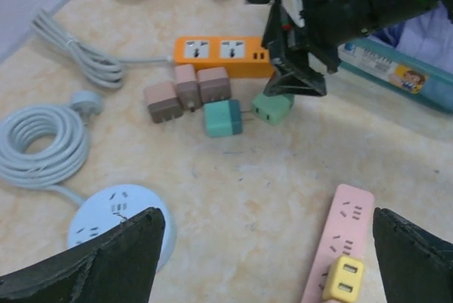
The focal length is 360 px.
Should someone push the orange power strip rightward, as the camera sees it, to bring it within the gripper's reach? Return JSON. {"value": "yes"}
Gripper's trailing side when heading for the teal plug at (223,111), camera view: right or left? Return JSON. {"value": "right"}
